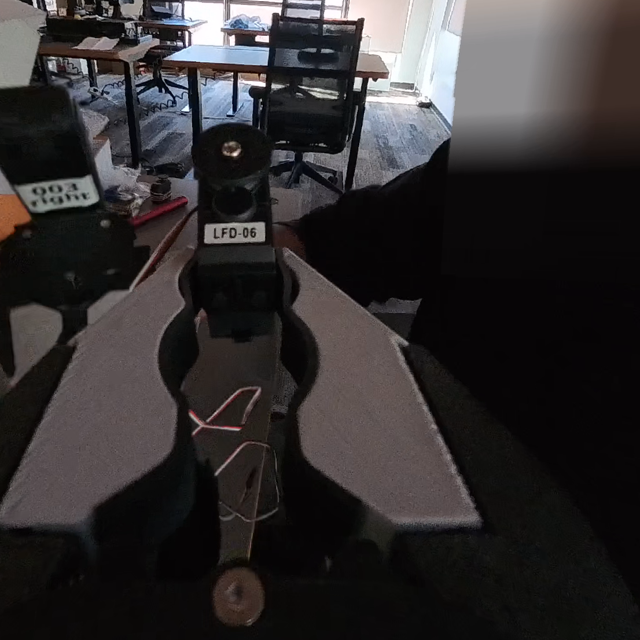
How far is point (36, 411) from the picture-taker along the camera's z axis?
0.073 m

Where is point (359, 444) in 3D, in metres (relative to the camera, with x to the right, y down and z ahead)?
(0.005, 0.019, 0.077)

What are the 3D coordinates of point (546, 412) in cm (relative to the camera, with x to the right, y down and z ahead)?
(14.3, 5.9, 33.6)

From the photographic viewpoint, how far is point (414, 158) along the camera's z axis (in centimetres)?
390.5

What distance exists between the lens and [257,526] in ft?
1.354

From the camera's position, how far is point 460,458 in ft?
0.253

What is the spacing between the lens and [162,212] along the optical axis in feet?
2.748

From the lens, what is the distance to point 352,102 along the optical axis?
2478mm

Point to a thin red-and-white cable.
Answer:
(231, 413)

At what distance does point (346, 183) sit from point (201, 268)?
3.063 m

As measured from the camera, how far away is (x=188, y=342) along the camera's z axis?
10.1cm

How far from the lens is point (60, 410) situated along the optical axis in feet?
0.242

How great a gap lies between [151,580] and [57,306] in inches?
8.34
